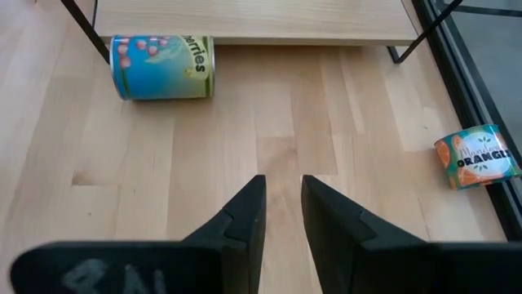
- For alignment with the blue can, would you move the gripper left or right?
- left
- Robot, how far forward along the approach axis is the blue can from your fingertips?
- 0.180 meters
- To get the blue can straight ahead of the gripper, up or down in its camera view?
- up
